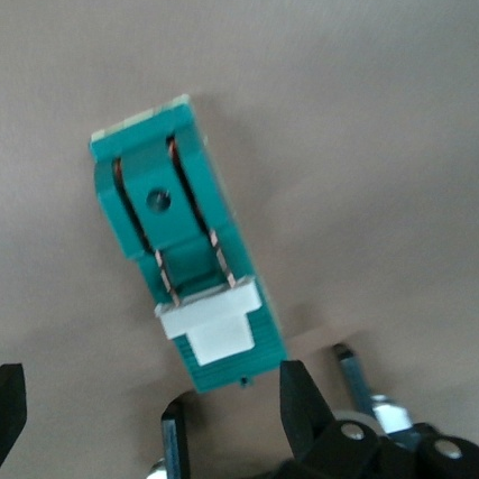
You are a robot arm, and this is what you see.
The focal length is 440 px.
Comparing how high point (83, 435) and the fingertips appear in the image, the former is lower.
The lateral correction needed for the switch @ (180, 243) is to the right.
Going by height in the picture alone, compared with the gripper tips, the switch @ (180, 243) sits higher.
